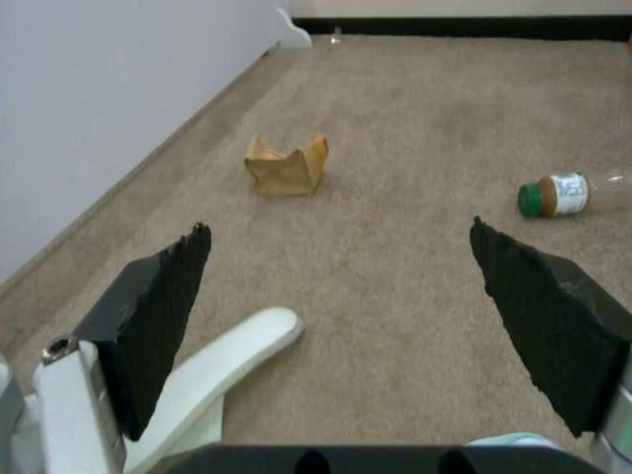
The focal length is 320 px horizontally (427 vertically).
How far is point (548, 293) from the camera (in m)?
0.087
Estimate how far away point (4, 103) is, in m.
0.560
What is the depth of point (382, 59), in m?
1.058
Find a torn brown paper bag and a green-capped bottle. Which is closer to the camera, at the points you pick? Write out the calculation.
Torn brown paper bag: pixel (288, 168), depth ≈ 63.2 cm
Green-capped bottle: pixel (557, 196), depth ≈ 51.6 cm
Depths: 51.6 < 63.2
Answer: green-capped bottle
